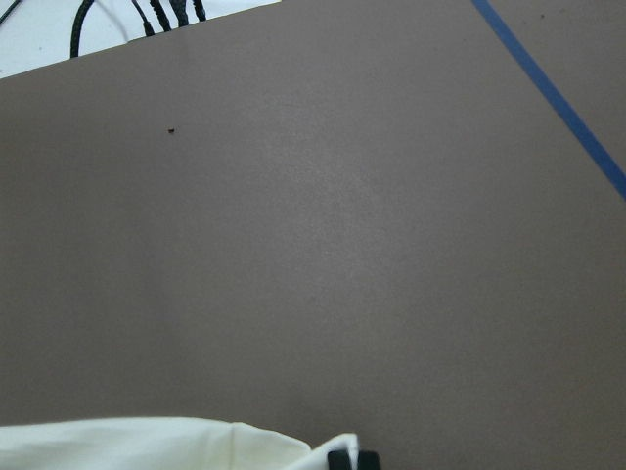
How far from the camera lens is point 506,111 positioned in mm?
263

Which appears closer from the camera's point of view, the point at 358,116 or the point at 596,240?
the point at 596,240

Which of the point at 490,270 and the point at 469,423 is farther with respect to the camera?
the point at 490,270

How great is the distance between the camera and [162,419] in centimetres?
19.1

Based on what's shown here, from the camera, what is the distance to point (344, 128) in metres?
0.258

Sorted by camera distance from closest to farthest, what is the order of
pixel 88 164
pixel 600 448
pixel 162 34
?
pixel 600 448 → pixel 88 164 → pixel 162 34

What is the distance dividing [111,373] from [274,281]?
0.270 ft

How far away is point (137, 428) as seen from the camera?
0.189 meters

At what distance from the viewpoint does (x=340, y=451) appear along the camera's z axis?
0.508 feet

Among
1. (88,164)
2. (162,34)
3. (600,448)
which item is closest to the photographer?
(600,448)

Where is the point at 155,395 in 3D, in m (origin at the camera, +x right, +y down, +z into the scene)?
(-0.069, 0.070, 0.196)

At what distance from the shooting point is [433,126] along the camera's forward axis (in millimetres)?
258

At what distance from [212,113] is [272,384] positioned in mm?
157

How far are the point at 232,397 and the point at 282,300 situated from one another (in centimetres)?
4.8

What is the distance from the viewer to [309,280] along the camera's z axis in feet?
0.717

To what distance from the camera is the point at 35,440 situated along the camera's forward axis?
18.8 centimetres

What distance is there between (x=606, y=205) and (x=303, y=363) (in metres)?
0.176

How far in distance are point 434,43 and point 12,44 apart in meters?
0.404

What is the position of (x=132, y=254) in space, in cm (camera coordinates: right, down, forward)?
(-9.0, 1.0, 22.5)

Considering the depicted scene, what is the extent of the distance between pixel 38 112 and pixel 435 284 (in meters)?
0.245

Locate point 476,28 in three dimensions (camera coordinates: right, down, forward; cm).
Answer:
(10.6, -13.3, 29.3)

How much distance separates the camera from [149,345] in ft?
0.674

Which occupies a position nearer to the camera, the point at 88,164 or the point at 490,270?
the point at 490,270
